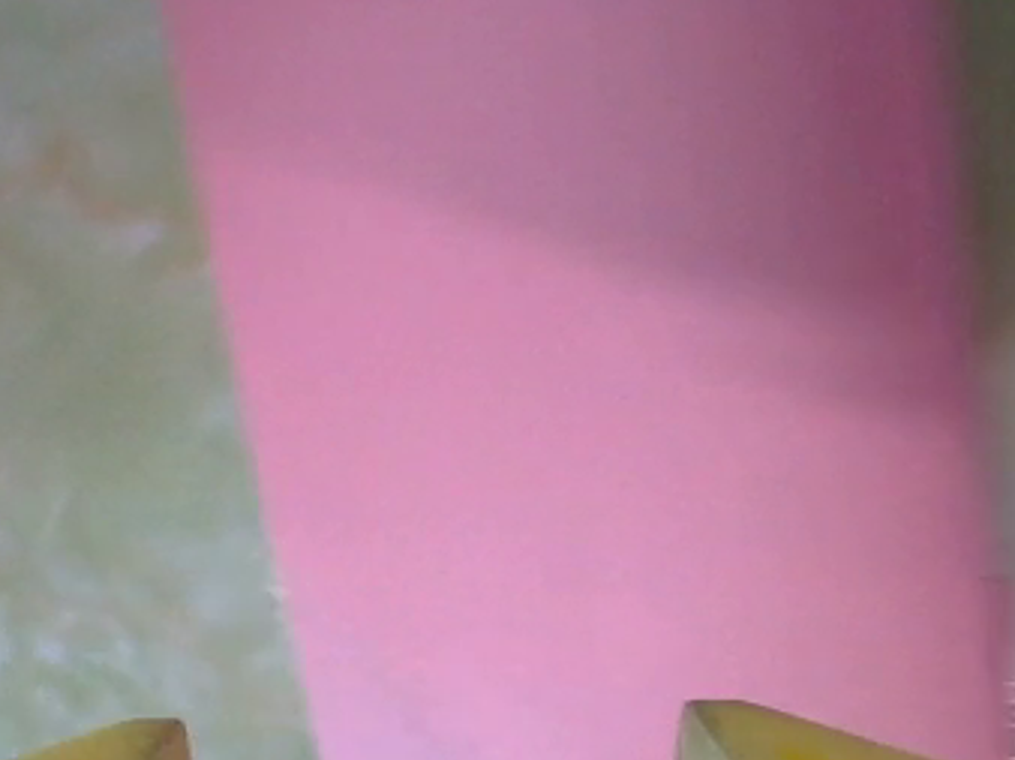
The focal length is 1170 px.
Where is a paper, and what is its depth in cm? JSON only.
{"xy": [560, 40], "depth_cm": 14.1}
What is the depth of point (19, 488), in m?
0.196
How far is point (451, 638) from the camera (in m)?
0.167
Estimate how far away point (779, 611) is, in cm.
14.6
